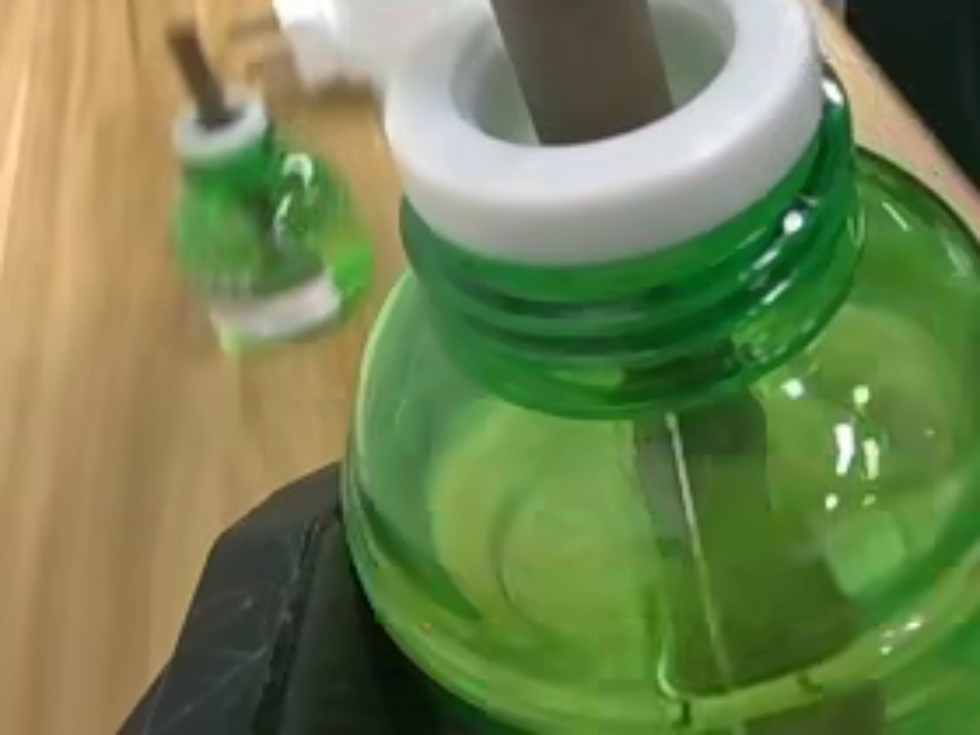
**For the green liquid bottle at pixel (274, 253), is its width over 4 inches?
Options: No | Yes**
No

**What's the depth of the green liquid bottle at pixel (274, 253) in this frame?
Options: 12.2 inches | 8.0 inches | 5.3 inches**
12.2 inches

